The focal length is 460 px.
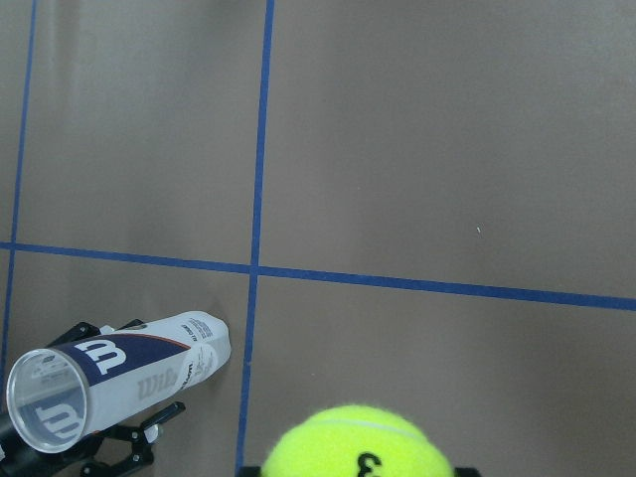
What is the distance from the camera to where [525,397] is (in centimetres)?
40.4

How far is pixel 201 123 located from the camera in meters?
0.549

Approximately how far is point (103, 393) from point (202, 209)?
250 mm

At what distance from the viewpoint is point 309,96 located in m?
0.498

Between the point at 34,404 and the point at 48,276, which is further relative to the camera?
the point at 48,276

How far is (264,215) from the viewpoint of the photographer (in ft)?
1.675

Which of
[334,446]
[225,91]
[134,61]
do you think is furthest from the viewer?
[134,61]

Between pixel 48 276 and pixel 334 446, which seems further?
pixel 48 276

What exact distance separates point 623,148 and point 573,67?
0.084m

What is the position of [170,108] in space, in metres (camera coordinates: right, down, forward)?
(-0.183, -0.158, 0.567)

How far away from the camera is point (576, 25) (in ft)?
1.324

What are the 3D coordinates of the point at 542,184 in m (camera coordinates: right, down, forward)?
(0.199, -0.047, 0.408)

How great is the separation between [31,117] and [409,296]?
0.595 m

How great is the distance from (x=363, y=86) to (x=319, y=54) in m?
0.065

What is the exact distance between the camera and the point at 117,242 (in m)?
0.588

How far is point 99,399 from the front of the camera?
341 mm

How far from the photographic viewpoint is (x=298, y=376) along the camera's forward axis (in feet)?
1.593

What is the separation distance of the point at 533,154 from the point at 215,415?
0.430 m

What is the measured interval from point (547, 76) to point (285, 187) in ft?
0.897

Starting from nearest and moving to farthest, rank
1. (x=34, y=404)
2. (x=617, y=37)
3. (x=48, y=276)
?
(x=34, y=404)
(x=617, y=37)
(x=48, y=276)

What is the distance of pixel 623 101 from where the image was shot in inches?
15.25

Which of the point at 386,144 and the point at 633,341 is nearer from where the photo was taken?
the point at 633,341

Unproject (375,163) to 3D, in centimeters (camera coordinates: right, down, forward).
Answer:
(5.8, -7.5, 46.6)
